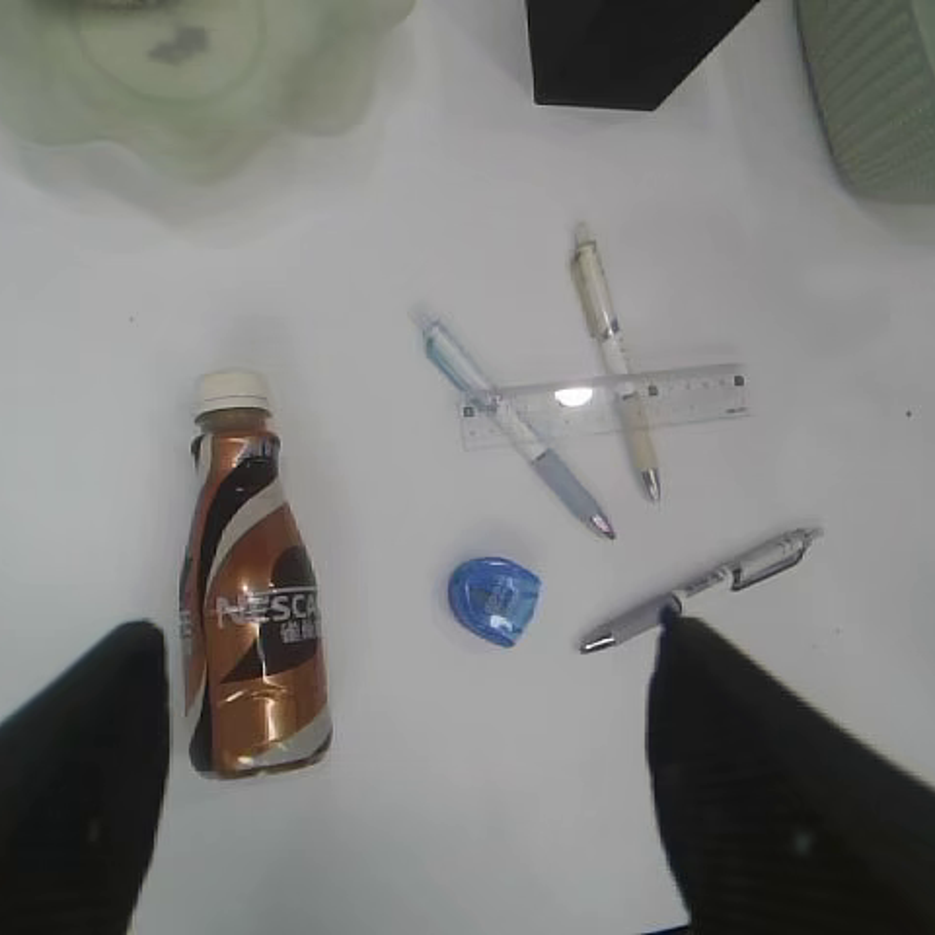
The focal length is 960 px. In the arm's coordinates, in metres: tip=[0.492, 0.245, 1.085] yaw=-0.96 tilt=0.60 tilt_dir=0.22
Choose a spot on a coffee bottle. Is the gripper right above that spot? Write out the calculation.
Coffee bottle: at (250, 587)
Where the gripper would land: (227, 635)
Gap right in the picture ≈ 0.008 m
Gap up in the picture ≈ 0.019 m
Picture right, in the arm's axes = (cos(yaw), sin(yaw)) = (cos(-0.96), sin(-0.96)) = (0.574, -0.819)
Picture up, in the arm's axes = (-sin(yaw), cos(yaw)) = (0.819, 0.574)
Move = gap right · picture right + gap up · picture up = 0.008 · (0.574, -0.819) + 0.019 · (0.819, 0.574) = (0.020, 0.004) m
New position = tip + move = (0.492, 0.245) + (0.020, 0.004) = (0.512, 0.249) m
Length of the move = √(0.020² + 0.004²) = 0.02040 m
Lined up (within 0.02 m)? 0.02040 ≥ 0.02, so no
